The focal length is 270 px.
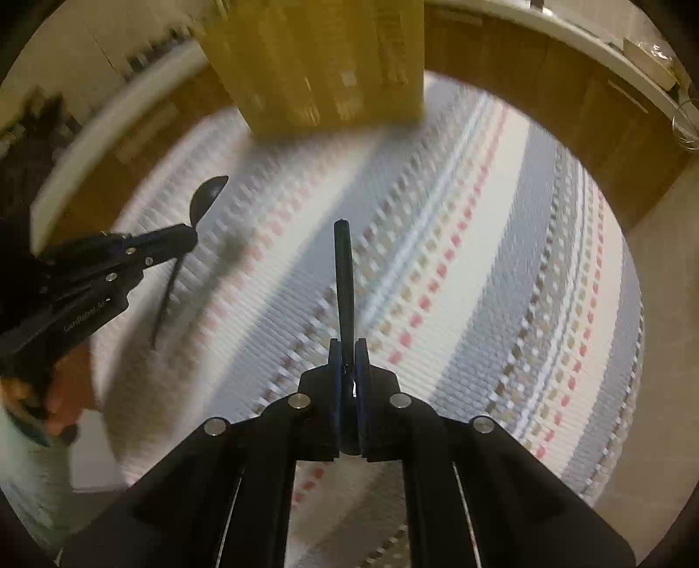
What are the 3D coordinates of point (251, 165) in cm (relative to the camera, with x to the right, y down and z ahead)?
(-9.7, -12.0, 24.1)

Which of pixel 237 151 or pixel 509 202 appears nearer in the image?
pixel 509 202

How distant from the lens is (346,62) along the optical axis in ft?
0.505

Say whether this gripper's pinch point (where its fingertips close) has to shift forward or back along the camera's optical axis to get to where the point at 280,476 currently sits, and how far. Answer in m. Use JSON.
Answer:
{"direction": "back", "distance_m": 0.084}

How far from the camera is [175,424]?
6.70 inches

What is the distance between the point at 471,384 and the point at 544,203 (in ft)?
0.524

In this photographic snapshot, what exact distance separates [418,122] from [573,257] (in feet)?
0.609

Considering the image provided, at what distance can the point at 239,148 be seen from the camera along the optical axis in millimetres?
257

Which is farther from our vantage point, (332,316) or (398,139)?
(398,139)

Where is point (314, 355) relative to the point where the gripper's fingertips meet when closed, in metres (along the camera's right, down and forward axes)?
(-0.023, 0.010, 0.042)

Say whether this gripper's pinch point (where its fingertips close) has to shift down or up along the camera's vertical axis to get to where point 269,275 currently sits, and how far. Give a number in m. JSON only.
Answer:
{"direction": "up", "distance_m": 0.043}

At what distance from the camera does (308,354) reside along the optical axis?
172 mm

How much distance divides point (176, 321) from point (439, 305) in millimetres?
212

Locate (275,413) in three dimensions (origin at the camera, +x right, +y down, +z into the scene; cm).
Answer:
(-2.0, 3.6, 6.7)

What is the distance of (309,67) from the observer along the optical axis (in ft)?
0.516

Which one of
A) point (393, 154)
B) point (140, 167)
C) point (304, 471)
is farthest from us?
point (140, 167)

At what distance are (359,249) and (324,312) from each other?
0.050 m

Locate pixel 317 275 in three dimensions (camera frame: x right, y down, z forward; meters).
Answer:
(-0.021, -0.006, 0.185)

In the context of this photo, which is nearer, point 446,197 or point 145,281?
point 446,197

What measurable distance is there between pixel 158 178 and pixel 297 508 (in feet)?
1.325

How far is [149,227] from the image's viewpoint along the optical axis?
0.247 m

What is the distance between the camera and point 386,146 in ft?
0.704

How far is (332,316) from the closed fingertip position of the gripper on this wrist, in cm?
5.0

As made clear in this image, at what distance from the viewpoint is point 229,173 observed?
245mm

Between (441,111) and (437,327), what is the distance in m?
0.218

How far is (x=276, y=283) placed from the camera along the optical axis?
18.9 centimetres

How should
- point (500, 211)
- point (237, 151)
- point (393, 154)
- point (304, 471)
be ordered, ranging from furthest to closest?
point (237, 151) → point (393, 154) → point (500, 211) → point (304, 471)
